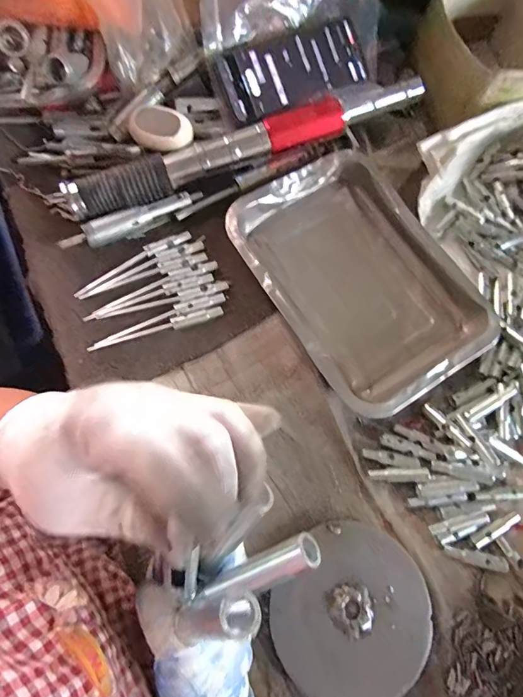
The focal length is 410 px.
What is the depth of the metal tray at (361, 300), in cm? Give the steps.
Opposite edges: (285, 174), (437, 387)
Real size ≈ 26.5 cm
Size in the image = √((437 − 285)² + (387 − 174)²) = 262 px
Distance = focal length × real size ÷ size in the image = 410 × 26.5 ÷ 262 = 41.5 cm
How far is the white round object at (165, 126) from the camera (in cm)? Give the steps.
Opposite edges: (128, 128), (193, 128)
Real size ≈ 6.7 cm
Size in the image = 193 − 128 = 65 px
Distance = focal length × real size ÷ size in the image = 410 × 6.7 ÷ 65 = 42.3 cm
